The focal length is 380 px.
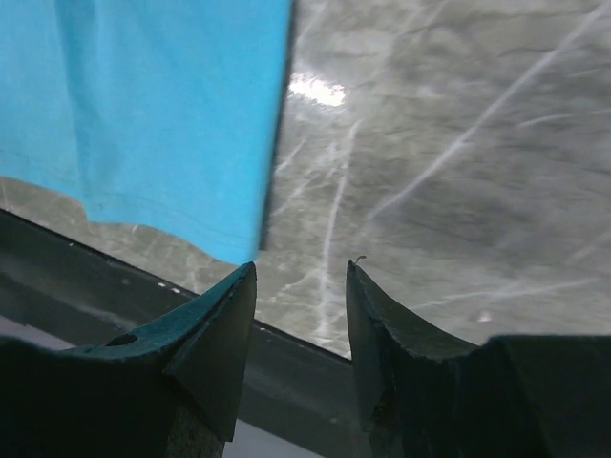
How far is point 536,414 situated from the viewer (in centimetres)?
3.0

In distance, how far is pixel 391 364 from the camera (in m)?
0.064

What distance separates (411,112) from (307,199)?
0.067m

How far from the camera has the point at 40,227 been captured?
0.269 metres

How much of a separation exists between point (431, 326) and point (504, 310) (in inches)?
5.07

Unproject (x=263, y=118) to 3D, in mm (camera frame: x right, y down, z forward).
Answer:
(-23, -51, 177)

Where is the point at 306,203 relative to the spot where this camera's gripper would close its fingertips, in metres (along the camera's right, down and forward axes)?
(0.002, -0.031, 0.046)

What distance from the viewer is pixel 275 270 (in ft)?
0.735

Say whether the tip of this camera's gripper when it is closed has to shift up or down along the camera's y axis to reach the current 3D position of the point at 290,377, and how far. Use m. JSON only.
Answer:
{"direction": "down", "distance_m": 0.089}

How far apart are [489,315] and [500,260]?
0.035 metres

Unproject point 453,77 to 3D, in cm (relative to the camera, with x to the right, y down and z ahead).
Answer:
(5.5, -5.9, 14.6)

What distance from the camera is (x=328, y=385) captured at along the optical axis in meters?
0.261

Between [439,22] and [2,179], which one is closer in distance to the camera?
[439,22]

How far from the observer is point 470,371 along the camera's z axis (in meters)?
0.040

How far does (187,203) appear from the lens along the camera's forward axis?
0.214m

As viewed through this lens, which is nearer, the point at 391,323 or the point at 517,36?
the point at 391,323

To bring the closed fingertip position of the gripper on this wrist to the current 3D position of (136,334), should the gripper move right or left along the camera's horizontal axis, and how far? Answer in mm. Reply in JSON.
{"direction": "left", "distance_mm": 34}

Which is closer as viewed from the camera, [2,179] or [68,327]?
[2,179]

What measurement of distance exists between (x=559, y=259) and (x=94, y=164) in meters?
0.254

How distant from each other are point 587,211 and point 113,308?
1.003 ft

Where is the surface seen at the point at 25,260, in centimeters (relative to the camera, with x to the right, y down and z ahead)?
(-22.4, 2.6, 28.8)

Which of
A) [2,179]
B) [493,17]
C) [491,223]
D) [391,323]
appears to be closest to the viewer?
[391,323]

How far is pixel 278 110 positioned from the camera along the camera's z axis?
174 millimetres

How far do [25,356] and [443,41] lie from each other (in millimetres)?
155

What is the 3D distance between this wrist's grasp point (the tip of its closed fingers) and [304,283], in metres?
0.075

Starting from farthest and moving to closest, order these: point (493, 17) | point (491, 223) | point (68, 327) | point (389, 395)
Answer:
point (68, 327) > point (491, 223) > point (493, 17) > point (389, 395)

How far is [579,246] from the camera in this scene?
16.5 centimetres
